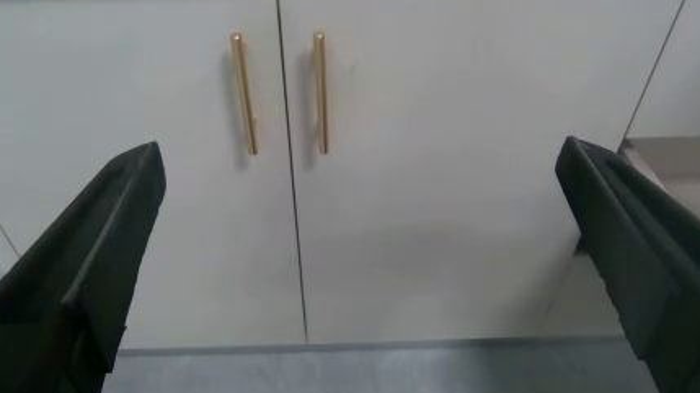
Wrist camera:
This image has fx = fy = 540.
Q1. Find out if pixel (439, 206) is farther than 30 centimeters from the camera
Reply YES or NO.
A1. YES

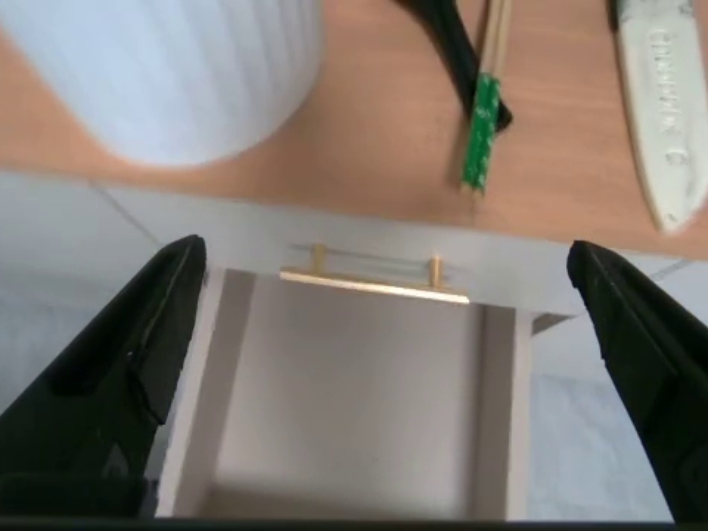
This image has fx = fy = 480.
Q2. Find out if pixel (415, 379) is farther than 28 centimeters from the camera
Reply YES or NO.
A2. YES

